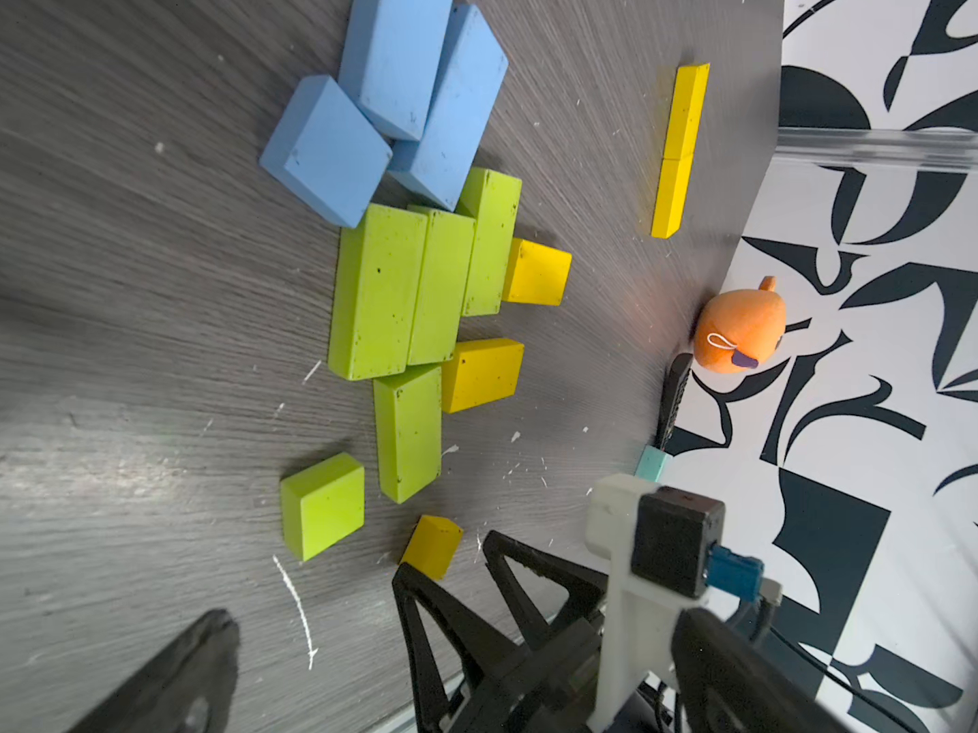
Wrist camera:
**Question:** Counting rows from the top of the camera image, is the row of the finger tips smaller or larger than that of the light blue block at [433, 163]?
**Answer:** The row number is larger for the finger tips.

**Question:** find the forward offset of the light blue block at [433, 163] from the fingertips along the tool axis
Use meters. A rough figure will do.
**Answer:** I'd say 0.12 m.

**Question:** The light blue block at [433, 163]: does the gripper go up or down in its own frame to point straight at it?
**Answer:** Move up.

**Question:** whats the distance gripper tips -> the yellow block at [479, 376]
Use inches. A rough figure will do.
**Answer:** 6 in, roughly.

